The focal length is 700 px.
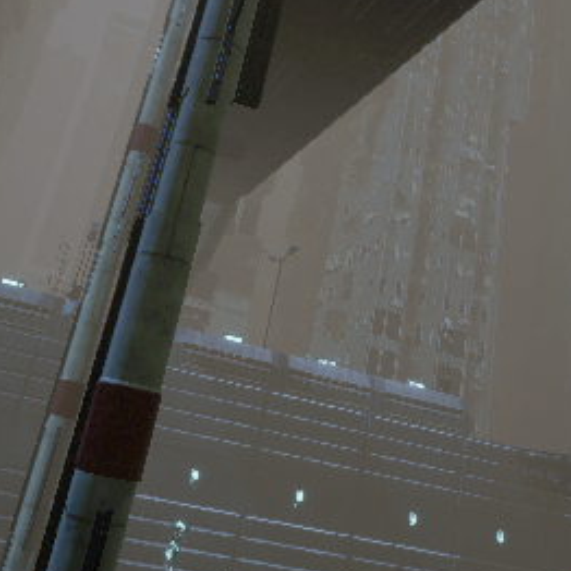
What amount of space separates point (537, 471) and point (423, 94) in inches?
1325

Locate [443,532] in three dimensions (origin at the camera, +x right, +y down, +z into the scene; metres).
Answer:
(8.49, 12.83, 41.53)

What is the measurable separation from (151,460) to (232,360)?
6.30 meters

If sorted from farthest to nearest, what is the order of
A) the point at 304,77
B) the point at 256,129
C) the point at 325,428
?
the point at 325,428 → the point at 256,129 → the point at 304,77

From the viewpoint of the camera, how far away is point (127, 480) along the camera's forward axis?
952 cm

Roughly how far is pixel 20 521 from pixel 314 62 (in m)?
16.1

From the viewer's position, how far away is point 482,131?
6288 cm

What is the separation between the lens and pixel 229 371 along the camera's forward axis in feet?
128

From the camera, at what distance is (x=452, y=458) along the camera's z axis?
42014mm

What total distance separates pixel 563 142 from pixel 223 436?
59062 mm

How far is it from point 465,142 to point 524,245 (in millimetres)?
20345

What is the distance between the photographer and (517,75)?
67182mm

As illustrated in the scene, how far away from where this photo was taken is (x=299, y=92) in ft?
71.4

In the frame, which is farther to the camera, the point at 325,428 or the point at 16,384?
the point at 325,428

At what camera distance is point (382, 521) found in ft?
133

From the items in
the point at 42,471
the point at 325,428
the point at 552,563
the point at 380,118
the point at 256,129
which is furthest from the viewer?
the point at 380,118

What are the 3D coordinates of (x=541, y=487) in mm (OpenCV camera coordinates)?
(14195, 10666, 42293)

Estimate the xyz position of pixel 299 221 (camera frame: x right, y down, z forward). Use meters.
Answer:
(1.45, -7.45, 75.80)

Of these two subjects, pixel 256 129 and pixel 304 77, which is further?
pixel 256 129

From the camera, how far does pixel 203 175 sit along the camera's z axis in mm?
10363

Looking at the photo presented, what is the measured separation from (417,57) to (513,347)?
1344 inches

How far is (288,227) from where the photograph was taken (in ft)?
260

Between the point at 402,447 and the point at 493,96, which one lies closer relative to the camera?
the point at 402,447
